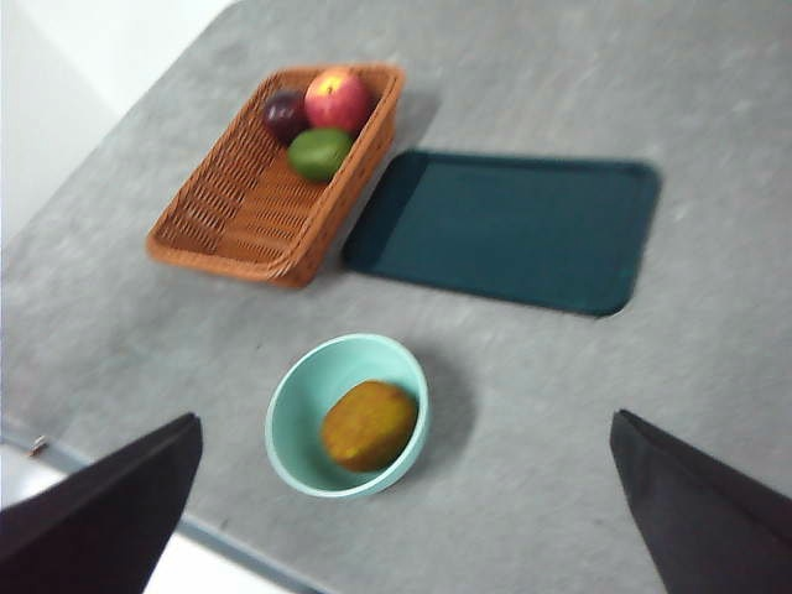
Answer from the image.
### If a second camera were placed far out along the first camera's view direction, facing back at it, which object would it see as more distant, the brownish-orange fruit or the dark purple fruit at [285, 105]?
The brownish-orange fruit

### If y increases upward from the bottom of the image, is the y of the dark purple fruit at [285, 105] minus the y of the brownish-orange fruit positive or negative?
Positive

